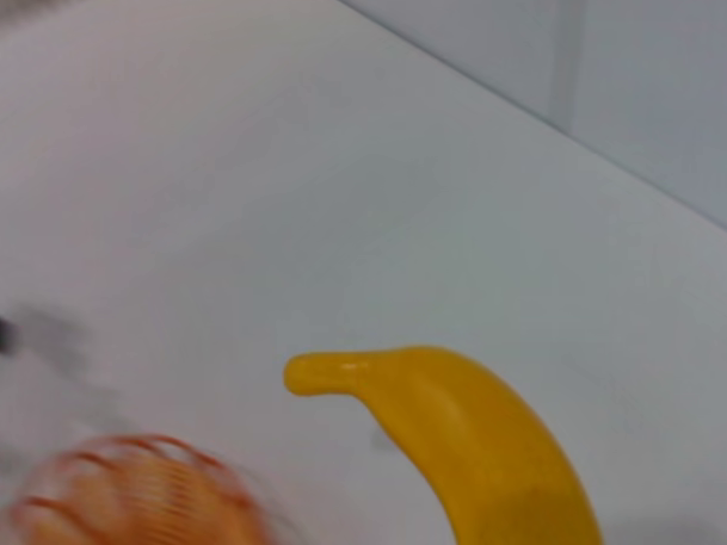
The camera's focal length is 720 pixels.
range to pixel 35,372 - 16 inches.
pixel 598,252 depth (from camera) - 17 inches.
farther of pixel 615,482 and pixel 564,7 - Pixel 564,7.
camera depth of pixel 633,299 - 16 inches.
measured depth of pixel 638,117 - 17 inches.
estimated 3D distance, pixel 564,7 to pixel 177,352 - 12 inches.
